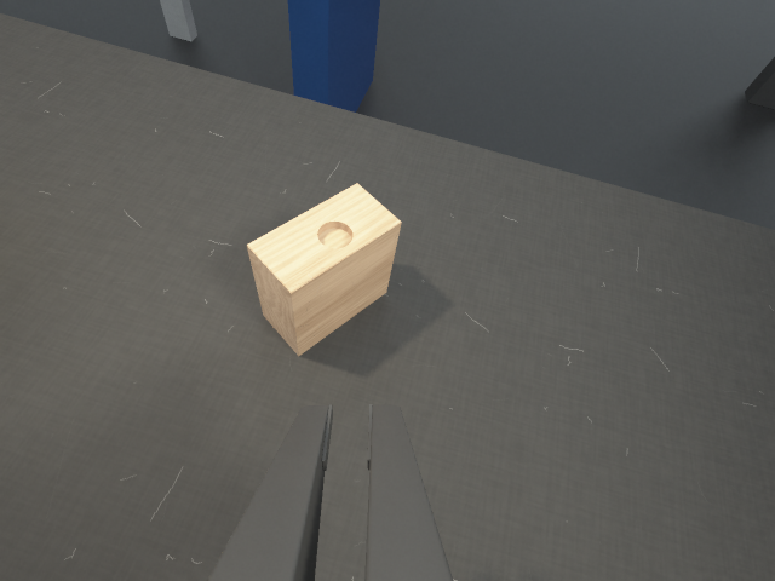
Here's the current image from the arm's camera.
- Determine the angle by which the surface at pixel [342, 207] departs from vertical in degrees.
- 90 deg
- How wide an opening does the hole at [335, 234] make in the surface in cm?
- 1.7 centimetres
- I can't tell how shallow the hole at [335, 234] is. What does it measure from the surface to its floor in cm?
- 0.5 centimetres
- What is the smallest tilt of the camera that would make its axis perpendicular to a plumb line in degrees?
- 57 deg
